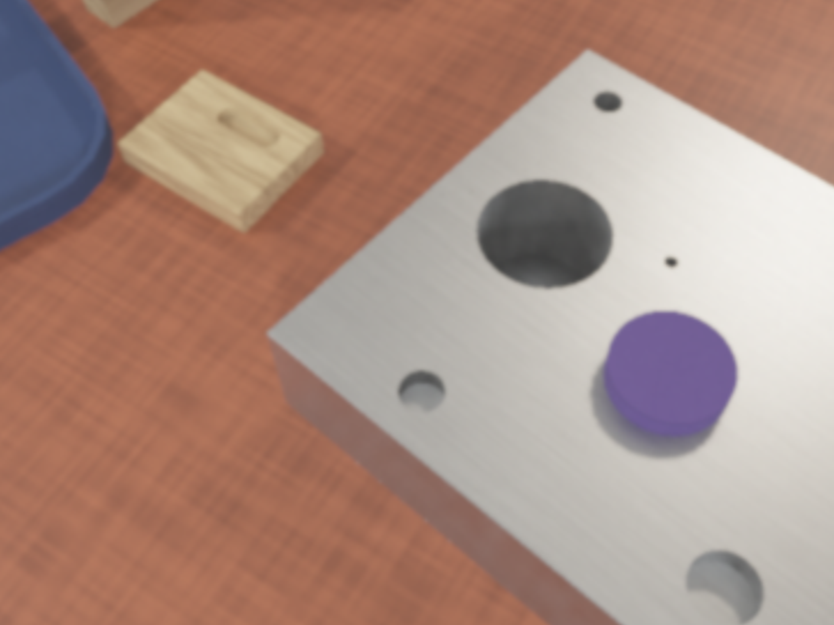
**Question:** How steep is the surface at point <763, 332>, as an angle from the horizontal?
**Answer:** 0°

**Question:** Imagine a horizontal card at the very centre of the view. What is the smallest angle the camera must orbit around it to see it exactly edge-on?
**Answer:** 57°

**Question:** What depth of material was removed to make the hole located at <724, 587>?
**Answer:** 0.01 meters

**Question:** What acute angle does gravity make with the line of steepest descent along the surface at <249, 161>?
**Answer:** 90°

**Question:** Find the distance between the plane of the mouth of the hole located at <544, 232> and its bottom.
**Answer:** 0.04 meters

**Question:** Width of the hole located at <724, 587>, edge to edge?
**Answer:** 0.02 meters

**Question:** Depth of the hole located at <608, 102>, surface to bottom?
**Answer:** 0.01 meters

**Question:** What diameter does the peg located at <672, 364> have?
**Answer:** 0.04 meters

